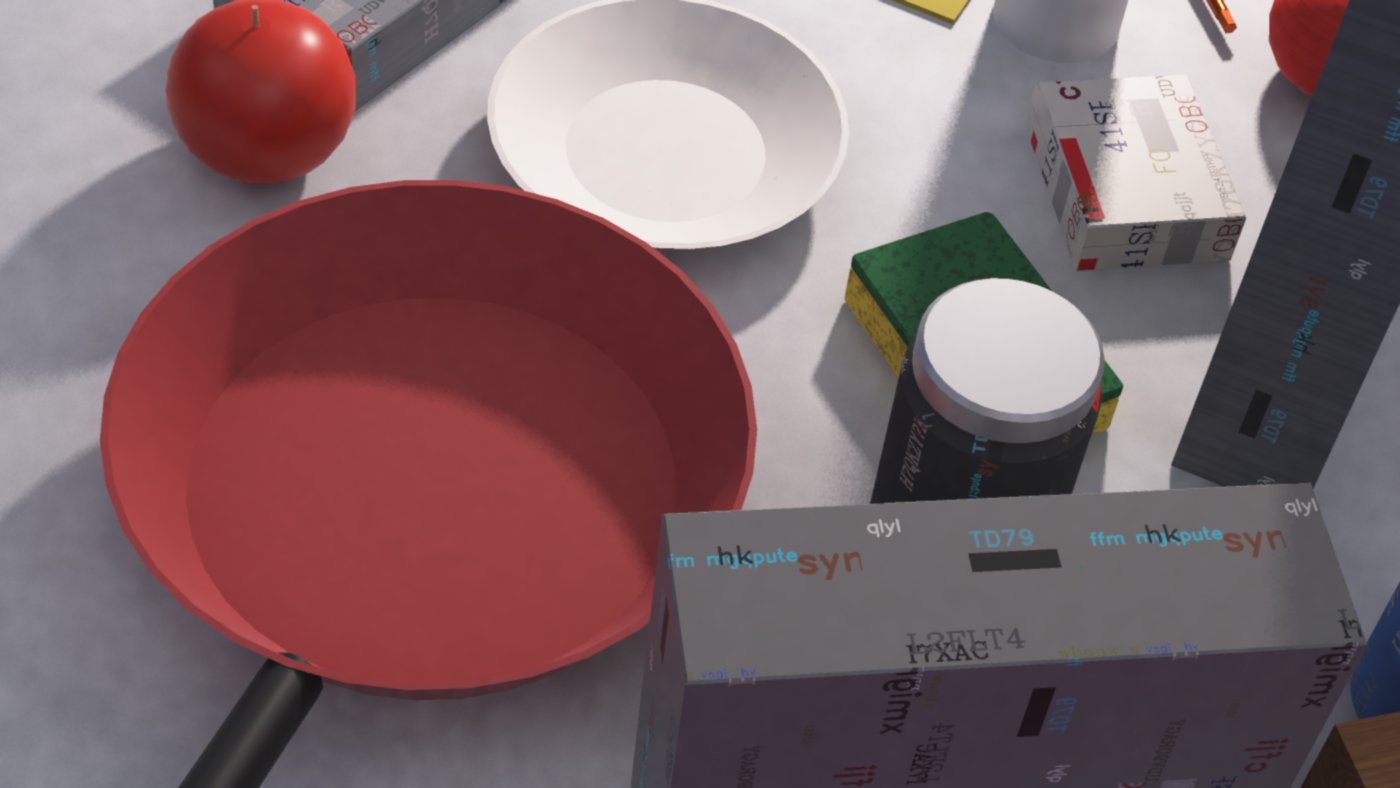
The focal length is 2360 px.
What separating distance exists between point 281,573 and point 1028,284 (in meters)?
0.29

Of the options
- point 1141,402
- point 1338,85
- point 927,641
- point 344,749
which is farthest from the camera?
point 1141,402

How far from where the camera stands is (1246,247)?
102.3 centimetres

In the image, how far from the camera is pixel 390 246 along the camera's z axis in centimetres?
95.0

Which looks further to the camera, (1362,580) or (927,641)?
(1362,580)

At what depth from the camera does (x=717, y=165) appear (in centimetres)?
102.3

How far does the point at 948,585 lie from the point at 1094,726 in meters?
0.07

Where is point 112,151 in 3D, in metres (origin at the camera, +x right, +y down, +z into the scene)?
(-0.250, -0.103, 1.004)

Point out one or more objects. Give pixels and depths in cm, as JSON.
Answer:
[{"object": "pan", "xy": [417, 444], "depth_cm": 91.3}]

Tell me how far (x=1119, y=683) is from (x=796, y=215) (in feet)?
1.10

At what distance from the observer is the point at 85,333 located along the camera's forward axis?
0.94 meters

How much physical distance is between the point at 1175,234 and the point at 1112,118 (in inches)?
2.53

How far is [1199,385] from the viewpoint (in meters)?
0.97

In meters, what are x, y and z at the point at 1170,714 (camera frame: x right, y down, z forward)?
(0.142, 0.097, 0.716)

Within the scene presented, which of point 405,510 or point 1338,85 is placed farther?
point 405,510

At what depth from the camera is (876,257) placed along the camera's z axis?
96.3 centimetres

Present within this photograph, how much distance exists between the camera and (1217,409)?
2.979 feet

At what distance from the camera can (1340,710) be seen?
875mm
